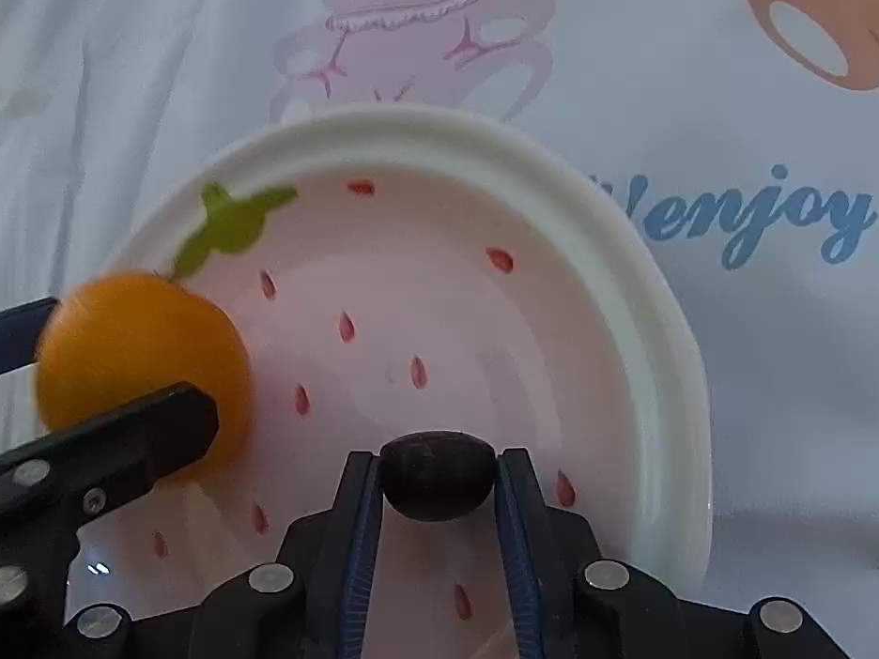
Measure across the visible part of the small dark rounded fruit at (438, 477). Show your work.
Actual span ~ 1.9 cm
Endpoints: (438, 431), (438, 521)
Span in the image = 521 - 431 = 90 px
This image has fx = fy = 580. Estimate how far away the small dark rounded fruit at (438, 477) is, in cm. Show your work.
Distance = focal length * actual span / span in the image = 580 * 1.9 / 90 = 12.2 cm
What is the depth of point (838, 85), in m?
0.116
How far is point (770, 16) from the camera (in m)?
0.128
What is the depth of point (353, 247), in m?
0.163
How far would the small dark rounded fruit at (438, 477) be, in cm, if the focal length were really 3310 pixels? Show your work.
Distance = focal length * actual span / span in the image = 3310 * 1.9 / 90 = 69.9 cm
